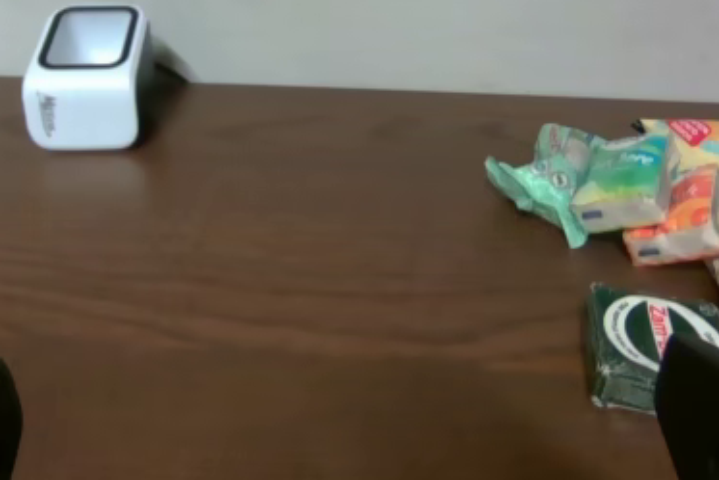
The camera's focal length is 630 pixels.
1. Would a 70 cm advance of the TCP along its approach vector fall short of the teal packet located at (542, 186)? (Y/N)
N
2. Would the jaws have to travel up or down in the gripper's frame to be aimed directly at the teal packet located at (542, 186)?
Down
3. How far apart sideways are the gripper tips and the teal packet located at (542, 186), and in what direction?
Right 14.4 cm
